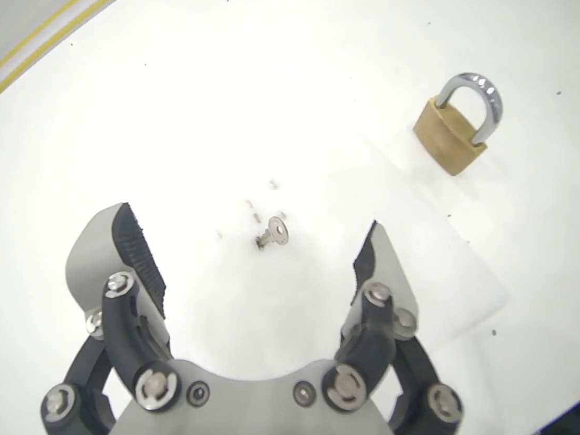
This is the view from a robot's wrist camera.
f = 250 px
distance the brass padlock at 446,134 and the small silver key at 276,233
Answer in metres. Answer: around 0.12 meters
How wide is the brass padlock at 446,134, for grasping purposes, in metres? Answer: around 0.04 meters
